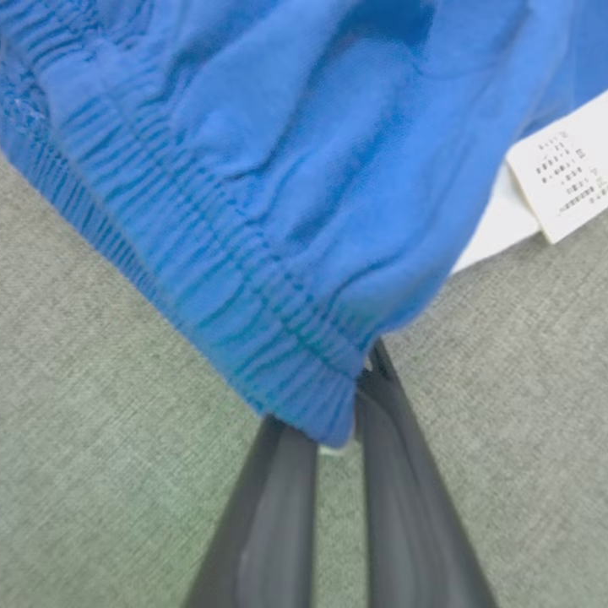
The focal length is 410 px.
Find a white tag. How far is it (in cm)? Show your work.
Location: (567, 181)
Edge pixels: (534, 134), (591, 219)
Span in the image = sqrt((591 - 534)^2 + (219 - 134)^2) = 102 px
Physical span ≈ 2.7 cm
Depth = focal length * physical span / span in the image = 410 * 2.7 / 102 = 10.9 cm
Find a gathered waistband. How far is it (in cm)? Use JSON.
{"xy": [190, 252], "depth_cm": 8.5}
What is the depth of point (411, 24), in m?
0.104
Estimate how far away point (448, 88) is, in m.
0.103
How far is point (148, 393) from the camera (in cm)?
10.3
